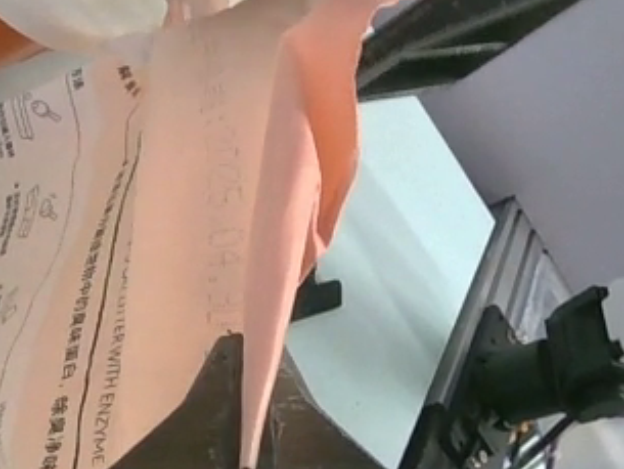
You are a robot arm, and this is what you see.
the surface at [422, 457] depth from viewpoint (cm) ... 58.4
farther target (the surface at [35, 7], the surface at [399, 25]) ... surface at [35, 7]
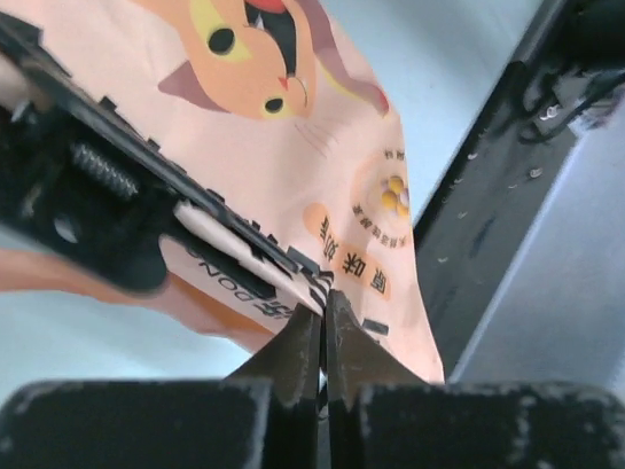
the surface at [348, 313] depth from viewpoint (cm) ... 12.8
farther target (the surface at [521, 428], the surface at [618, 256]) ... surface at [618, 256]
